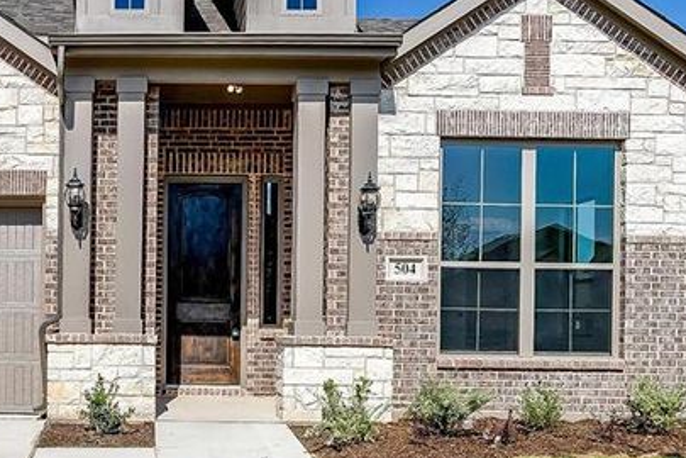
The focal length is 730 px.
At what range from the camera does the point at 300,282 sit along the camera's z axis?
28.9 feet

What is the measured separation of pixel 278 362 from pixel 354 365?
909 mm

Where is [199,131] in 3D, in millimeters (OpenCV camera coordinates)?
(-2029, -1341, 10185)

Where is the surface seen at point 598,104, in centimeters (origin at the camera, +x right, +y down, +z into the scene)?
(313, -151, 1014)

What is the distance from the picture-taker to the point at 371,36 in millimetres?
9000

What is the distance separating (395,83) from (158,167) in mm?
3204

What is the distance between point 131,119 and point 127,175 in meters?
0.68

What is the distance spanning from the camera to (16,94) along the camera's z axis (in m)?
8.82

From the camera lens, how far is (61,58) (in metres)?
8.54

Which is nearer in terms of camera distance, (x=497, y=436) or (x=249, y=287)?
(x=497, y=436)

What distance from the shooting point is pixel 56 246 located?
865 centimetres

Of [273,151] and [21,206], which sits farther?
[273,151]

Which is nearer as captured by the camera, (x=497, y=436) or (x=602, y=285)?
(x=497, y=436)

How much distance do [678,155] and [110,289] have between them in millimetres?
7335

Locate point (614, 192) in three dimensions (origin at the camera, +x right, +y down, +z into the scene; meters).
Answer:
(3.36, -0.41, 10.13)

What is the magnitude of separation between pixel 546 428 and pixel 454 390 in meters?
1.16

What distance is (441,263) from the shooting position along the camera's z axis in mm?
9598

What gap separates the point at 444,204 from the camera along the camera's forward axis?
31.9ft

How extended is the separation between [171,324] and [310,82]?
3.87 m

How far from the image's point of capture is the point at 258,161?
1033 cm

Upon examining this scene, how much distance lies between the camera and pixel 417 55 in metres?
9.75
